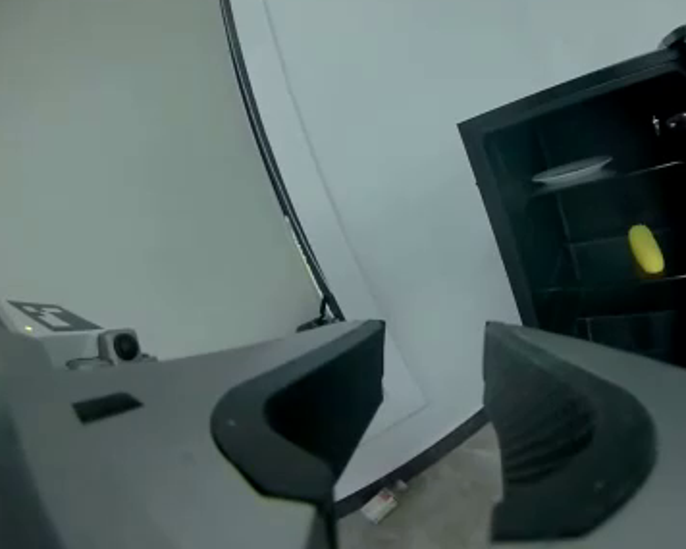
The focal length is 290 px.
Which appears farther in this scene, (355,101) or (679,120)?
(355,101)

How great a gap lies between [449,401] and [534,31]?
1442 millimetres

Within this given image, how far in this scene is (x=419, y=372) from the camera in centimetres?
97.2

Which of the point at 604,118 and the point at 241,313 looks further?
the point at 241,313

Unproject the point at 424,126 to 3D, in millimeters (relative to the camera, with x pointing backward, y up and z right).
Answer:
(-791, 451, 235)

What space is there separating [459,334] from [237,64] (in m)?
1.22

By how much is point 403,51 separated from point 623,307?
1014 mm

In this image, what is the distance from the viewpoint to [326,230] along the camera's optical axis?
826 mm

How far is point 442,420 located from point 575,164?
97.8 centimetres

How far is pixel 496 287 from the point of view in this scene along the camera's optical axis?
3.132 ft

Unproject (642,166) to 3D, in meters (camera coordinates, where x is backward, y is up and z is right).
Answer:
(-0.308, 0.156, 0.516)

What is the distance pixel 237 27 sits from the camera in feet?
2.17

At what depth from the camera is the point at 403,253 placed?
0.87m

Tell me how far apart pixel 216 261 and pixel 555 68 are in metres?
1.41

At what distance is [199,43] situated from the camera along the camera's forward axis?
2.793 ft

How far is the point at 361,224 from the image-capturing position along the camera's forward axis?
32.85 inches

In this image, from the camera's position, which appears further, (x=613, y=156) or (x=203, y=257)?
(x=203, y=257)

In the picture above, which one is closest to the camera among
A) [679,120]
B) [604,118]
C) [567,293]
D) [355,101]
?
[679,120]

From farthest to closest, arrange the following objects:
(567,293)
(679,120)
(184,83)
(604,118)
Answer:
(184,83), (567,293), (604,118), (679,120)

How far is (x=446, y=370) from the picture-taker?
0.99 m

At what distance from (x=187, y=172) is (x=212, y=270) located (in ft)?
1.10

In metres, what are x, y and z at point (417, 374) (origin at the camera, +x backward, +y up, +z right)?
(-0.974, -0.339, 0.228)

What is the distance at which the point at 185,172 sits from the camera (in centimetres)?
95.8
